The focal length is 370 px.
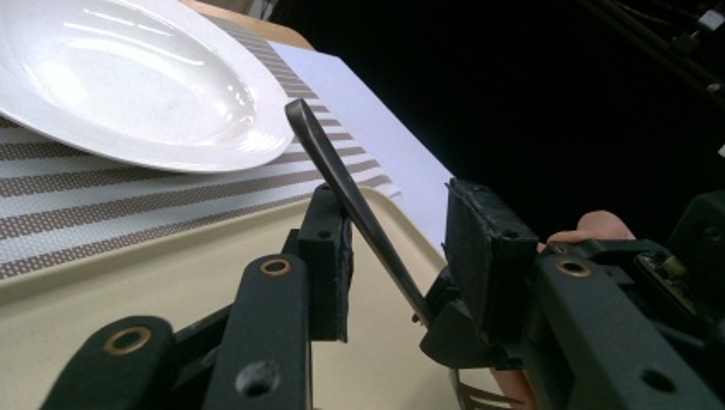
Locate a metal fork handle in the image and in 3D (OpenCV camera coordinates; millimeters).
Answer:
(342,183), at (-4, -5, 89)

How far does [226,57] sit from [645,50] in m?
0.951

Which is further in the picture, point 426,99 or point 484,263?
point 426,99

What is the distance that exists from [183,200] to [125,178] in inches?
1.27

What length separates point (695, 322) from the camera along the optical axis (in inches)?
5.00

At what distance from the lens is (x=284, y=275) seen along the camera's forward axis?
0.229ft

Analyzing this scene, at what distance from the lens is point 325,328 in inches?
3.25

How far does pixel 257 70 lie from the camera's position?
0.316m

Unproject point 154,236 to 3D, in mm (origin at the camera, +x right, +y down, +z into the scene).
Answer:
(-108, 17, 193)

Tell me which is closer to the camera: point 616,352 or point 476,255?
point 616,352

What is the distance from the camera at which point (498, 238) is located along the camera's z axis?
2.87 inches

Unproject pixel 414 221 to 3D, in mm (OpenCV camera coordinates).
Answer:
(54, 17, 370)

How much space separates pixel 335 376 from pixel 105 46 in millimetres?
272

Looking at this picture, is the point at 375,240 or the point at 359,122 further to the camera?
the point at 359,122

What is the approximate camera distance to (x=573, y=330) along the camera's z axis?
56 mm

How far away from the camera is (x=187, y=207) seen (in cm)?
21.7

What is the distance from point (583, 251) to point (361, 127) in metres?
0.334

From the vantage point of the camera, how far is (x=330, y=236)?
0.259 feet
